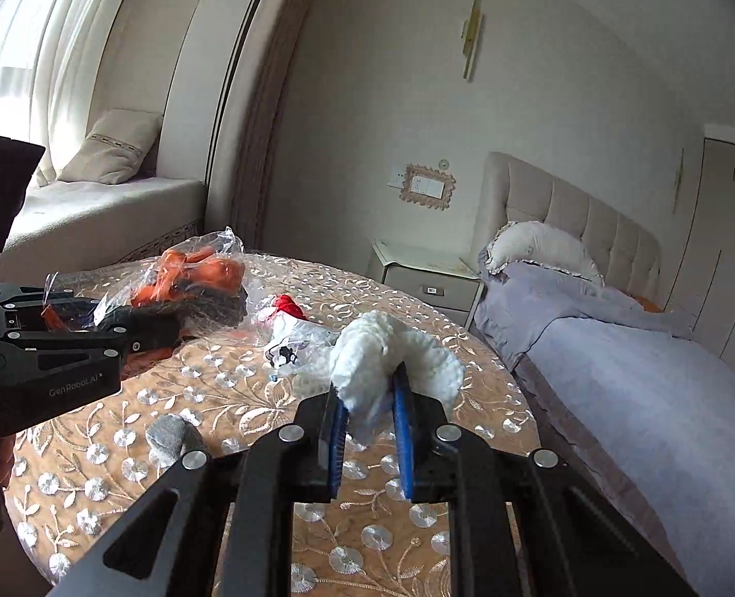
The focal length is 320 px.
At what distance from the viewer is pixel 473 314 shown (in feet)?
4.685

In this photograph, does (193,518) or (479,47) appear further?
(479,47)

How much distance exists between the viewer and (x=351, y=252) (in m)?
1.630

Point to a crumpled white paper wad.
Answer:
(397, 355)

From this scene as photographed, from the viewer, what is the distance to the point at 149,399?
258 mm

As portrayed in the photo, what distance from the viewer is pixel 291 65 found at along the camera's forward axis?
3.787 feet

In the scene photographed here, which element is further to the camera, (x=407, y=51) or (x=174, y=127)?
(x=407, y=51)

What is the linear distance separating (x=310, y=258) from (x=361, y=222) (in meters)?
0.319

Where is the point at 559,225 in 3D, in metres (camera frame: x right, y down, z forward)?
(1.109, -0.424, 1.560)

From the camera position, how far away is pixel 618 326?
1006mm

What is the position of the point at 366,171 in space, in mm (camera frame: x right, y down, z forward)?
(-5, -623, 1474)

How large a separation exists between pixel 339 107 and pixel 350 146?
20.7 centimetres

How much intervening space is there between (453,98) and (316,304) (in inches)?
55.47

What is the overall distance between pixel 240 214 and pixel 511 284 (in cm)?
110.3

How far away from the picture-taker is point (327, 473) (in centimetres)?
6.7

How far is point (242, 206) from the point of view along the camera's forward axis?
107.0 cm

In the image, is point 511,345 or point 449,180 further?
point 449,180

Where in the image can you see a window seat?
(109,206)

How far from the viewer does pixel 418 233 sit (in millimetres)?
1629
